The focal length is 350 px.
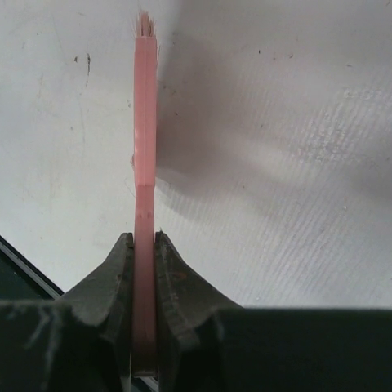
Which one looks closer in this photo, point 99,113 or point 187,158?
point 187,158

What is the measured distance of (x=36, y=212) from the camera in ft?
1.186

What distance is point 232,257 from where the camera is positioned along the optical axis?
0.254 m

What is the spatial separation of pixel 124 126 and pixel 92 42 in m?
0.075

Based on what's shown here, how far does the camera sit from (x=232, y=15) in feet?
0.735

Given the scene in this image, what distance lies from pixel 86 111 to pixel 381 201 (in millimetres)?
230

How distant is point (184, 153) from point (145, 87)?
5.20 inches

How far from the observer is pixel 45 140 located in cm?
33.3

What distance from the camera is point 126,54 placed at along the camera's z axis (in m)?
0.268

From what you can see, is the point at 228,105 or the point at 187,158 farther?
the point at 187,158

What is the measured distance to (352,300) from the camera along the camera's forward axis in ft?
0.719

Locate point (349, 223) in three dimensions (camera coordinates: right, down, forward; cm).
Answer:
(8.6, 1.6, 21.3)

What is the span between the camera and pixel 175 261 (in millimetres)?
106

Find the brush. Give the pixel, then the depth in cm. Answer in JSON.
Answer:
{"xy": [145, 147], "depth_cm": 12.7}

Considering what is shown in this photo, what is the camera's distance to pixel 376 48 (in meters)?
0.192

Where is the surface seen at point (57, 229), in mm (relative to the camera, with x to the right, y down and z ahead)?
(-143, 35, 348)

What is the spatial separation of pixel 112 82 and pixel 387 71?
0.615ft

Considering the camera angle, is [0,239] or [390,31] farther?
[0,239]
